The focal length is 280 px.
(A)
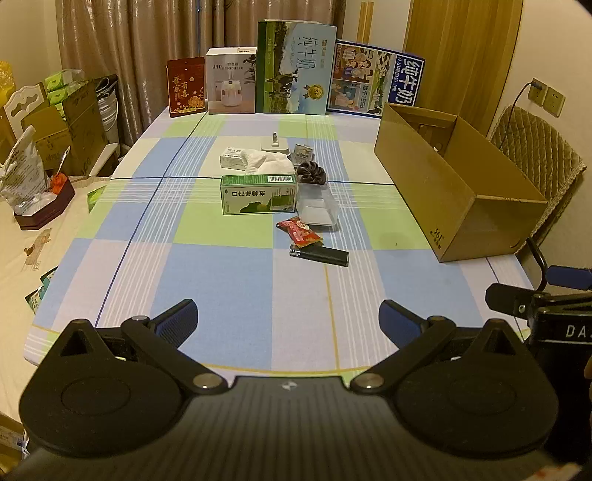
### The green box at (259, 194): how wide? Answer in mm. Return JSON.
{"estimate_mm": 60}

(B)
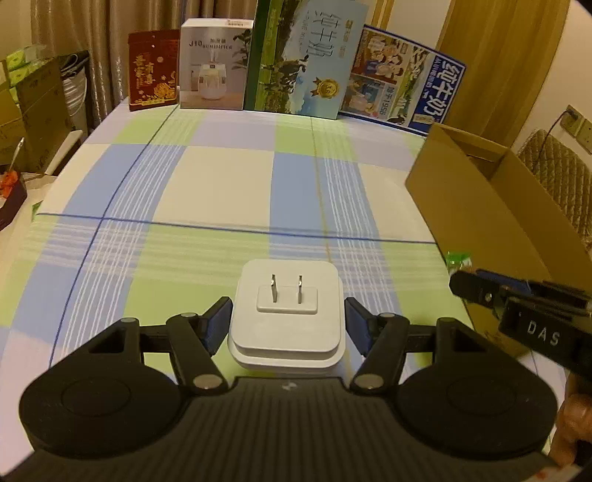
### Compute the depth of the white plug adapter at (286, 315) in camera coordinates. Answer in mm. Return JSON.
{"estimate_mm": 130}

